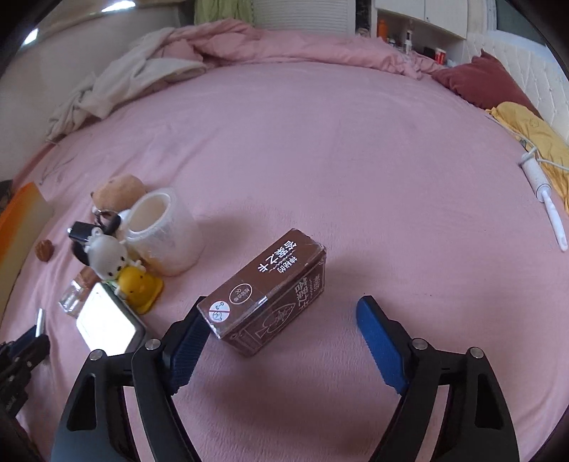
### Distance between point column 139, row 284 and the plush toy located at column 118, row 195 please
Around 8.9 cm.

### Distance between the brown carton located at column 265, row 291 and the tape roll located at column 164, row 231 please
Around 6.8 cm.

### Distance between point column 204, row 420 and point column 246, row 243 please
Around 10.7 cm.

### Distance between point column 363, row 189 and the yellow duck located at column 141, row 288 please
Around 17.1 cm.

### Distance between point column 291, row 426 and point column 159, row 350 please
Around 6.8 cm.

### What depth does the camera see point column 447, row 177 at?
Estimated at 17.1 cm.

